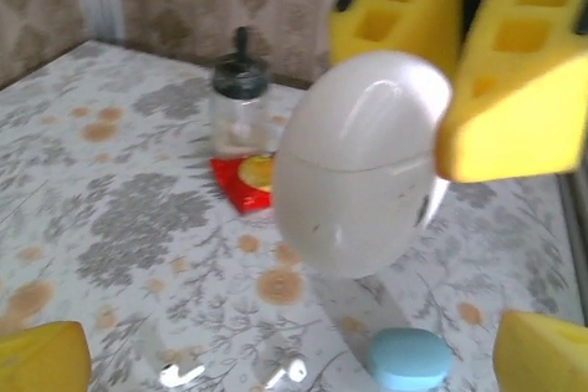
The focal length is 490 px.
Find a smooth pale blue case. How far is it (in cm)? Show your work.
Pixel: (408, 357)
Endpoints: (368, 357), (451, 362)
Apparent size = sqrt((451 - 368)**2 + (362 - 357)**2) = 83 px
Physical size ~ 5.9 cm
Depth = focal length * physical size / apparent size = 490 * 5.9 / 83 = 34.8 cm
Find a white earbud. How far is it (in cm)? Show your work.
Pixel: (295, 368)
Endpoints: (264, 386), (307, 365)
Apparent size = sqrt((307 - 264)**2 + (386 - 365)**2) = 48 px
Physical size ~ 3.4 cm
Depth = focal length * physical size / apparent size = 490 * 3.4 / 48 = 34.7 cm
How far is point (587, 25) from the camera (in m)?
0.096
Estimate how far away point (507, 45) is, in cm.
10.7
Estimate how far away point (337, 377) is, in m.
0.354
